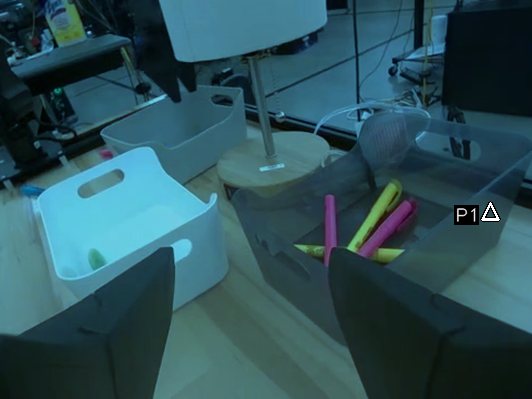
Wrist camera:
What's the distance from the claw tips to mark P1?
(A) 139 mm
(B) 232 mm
(B) 232 mm
